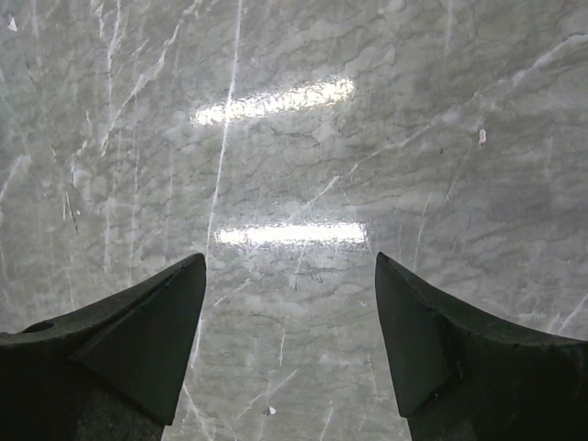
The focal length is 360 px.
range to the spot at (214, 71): 237 millimetres
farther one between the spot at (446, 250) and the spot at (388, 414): The spot at (388, 414)
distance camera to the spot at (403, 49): 192 millimetres
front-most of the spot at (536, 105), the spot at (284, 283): The spot at (536, 105)
